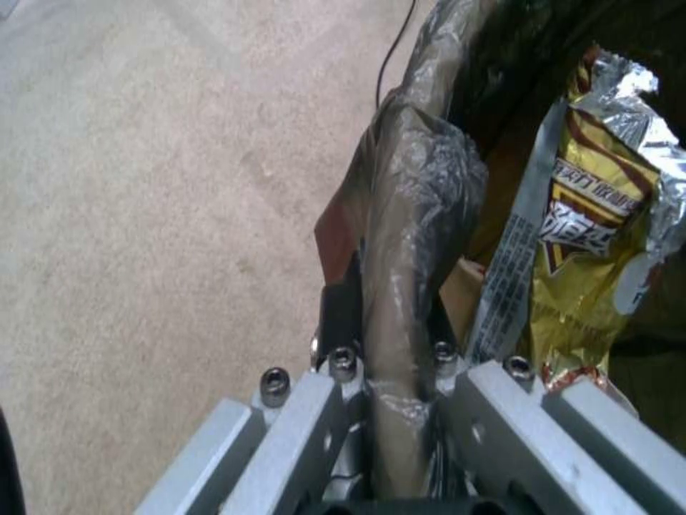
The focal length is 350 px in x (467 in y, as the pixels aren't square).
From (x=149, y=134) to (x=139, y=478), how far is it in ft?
1.661

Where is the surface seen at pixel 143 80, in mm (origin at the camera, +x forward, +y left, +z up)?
(795, 454, 309)

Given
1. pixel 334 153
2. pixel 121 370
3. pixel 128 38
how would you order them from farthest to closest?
pixel 128 38 → pixel 334 153 → pixel 121 370

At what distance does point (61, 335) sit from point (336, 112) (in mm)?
534

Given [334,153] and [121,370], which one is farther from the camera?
[334,153]

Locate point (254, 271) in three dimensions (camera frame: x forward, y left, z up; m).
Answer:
(0.537, 0.133, -0.013)

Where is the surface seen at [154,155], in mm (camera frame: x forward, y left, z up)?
(676, 363, 152)

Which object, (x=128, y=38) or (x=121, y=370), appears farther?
(x=128, y=38)

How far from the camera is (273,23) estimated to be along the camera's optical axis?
85.7 centimetres

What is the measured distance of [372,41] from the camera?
0.789m

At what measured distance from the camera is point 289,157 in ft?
2.102

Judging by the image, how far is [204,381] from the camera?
467 millimetres

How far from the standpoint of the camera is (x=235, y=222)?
0.582 metres

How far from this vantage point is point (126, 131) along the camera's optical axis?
71.6 centimetres

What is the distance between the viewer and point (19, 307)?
542mm

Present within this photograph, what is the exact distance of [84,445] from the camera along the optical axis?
0.440 metres

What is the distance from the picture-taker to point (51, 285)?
1.826 feet

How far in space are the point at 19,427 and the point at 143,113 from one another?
19.27 inches

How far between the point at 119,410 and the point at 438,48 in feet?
1.660

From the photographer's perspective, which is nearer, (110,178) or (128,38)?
(110,178)

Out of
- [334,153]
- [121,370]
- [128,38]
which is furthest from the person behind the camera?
[128,38]

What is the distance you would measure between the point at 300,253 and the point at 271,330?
0.103 metres

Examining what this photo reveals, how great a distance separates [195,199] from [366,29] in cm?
49.5
